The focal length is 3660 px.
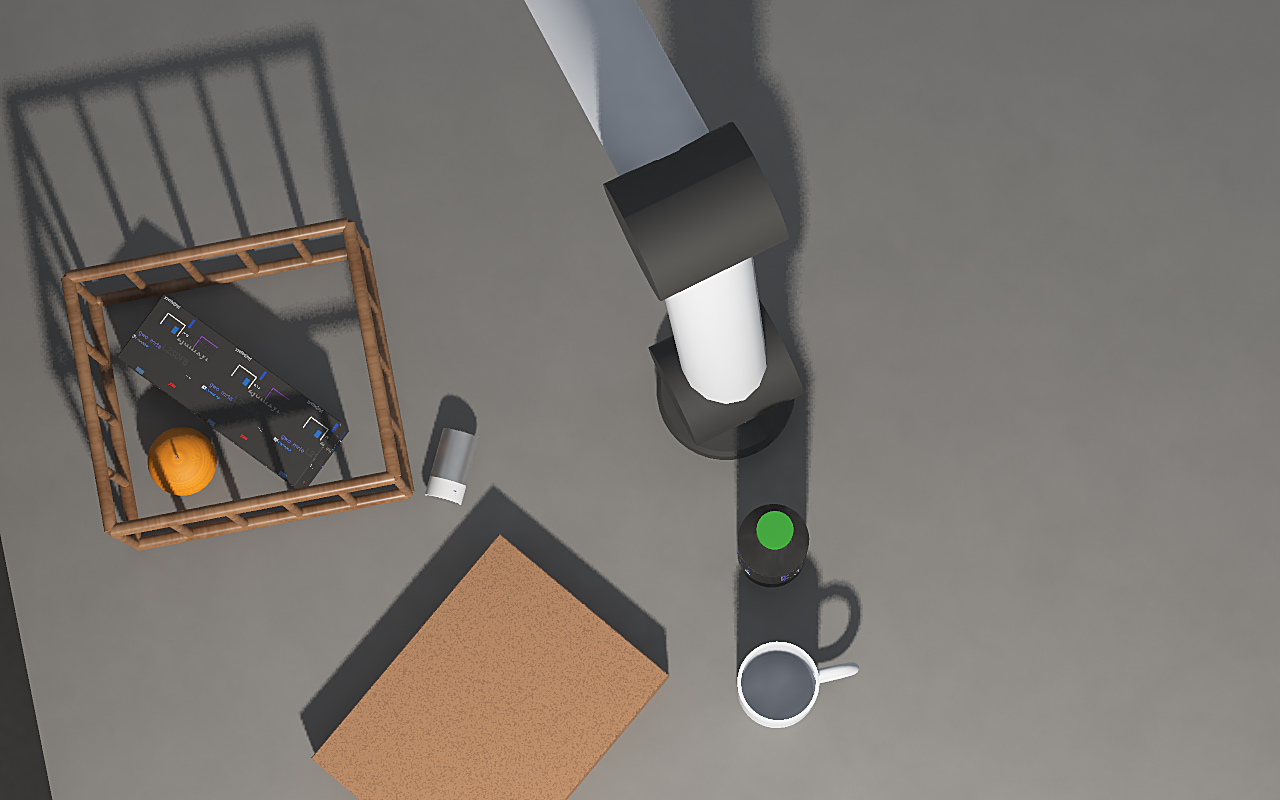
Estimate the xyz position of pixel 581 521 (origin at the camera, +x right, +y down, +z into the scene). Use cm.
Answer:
(-5.1, 10.7, 321.6)

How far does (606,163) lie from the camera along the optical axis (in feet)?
10.681

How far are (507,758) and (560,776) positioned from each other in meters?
0.048

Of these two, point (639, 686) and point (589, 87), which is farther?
point (639, 686)

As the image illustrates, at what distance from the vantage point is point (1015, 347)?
10.585 feet

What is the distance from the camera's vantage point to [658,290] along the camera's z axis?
2555mm

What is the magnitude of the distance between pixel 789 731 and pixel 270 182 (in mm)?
670

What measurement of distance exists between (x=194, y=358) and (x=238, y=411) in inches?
2.39

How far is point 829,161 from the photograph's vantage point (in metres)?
3.251

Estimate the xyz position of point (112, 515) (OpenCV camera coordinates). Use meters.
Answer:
(-0.444, 0.097, 3.080)

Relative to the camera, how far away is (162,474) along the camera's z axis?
10.430 ft

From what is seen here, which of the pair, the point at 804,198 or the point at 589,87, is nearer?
the point at 589,87

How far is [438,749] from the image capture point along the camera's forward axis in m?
3.146

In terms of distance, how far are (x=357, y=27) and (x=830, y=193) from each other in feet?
1.472

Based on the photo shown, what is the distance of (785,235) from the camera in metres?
2.570

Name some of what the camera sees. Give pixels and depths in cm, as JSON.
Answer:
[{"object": "mug", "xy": [783, 683], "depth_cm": 319.0}]

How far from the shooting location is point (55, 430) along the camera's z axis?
10.619 feet

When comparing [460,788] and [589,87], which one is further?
[460,788]
